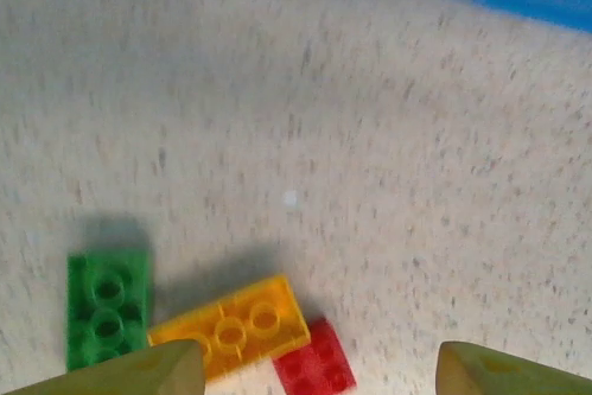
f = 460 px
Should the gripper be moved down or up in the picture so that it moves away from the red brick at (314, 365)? Up.
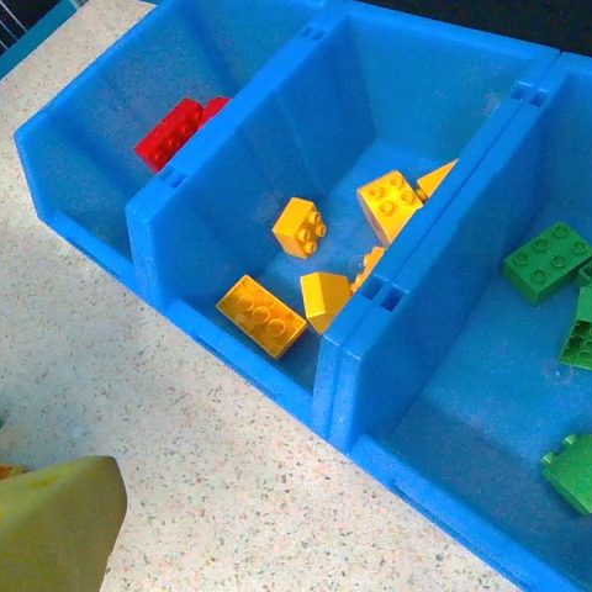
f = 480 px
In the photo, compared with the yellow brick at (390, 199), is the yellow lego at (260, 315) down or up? Down.
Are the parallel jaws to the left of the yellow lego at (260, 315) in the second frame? No.
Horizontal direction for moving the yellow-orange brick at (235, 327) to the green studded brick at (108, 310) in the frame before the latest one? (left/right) Left.
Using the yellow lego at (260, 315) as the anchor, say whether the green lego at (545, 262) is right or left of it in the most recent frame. Right.
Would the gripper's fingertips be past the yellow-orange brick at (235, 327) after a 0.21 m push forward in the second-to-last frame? Yes.
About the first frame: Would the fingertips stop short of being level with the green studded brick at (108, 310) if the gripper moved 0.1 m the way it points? No.
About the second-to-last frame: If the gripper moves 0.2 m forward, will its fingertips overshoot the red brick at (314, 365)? Yes.
